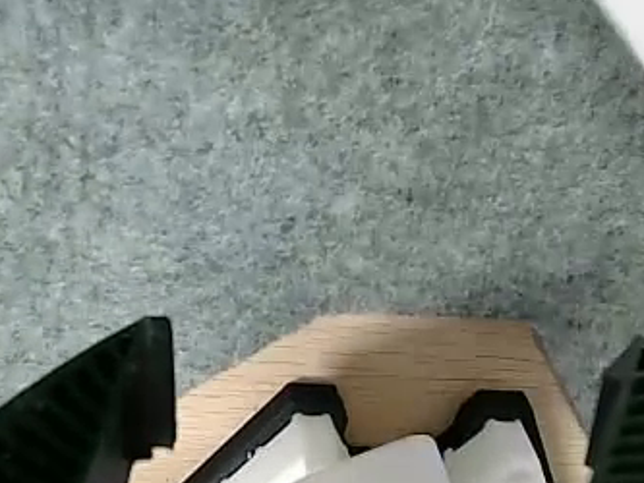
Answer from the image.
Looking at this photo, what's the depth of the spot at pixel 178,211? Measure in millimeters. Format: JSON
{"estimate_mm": 204}
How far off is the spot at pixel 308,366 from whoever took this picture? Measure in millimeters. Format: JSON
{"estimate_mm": 240}
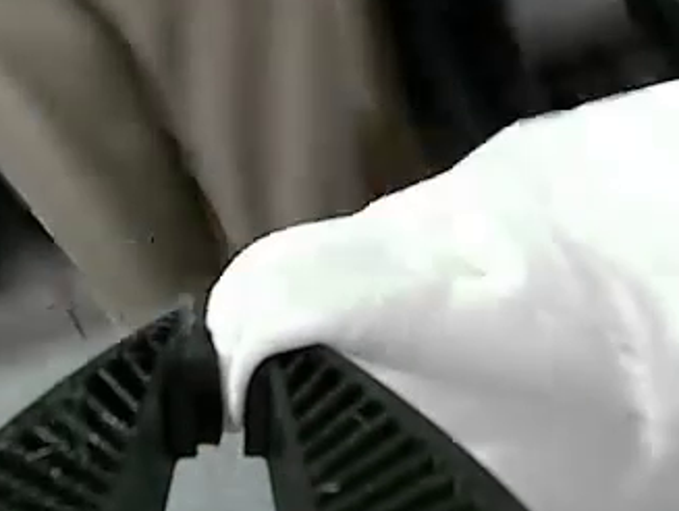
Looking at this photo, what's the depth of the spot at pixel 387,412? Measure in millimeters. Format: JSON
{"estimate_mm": 108}
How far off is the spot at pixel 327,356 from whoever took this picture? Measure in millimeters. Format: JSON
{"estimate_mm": 120}
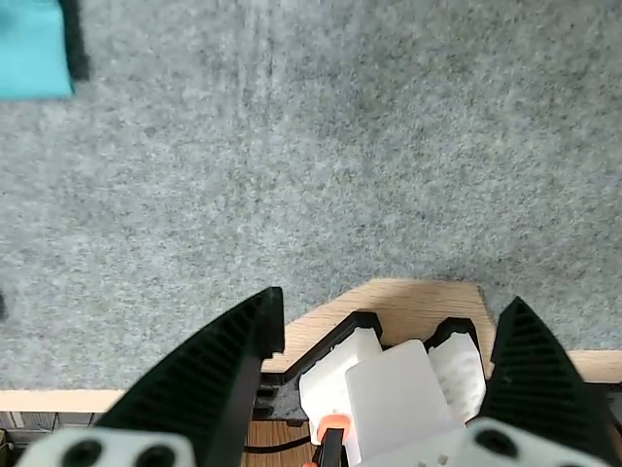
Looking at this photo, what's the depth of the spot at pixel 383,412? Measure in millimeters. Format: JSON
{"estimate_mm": 219}
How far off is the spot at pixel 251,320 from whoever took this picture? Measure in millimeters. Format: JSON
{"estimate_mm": 117}
